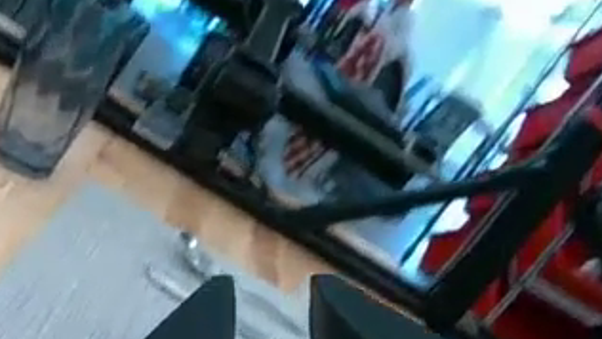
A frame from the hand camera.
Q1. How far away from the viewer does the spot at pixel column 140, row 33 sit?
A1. About 53.8 centimetres from the camera.

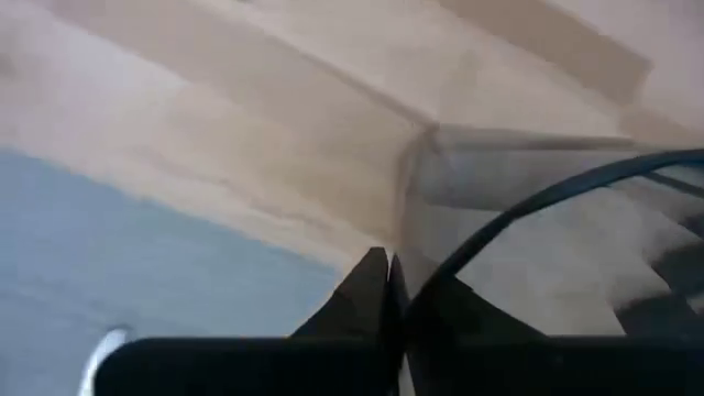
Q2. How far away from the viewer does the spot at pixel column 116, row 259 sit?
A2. About 21.6 centimetres from the camera.

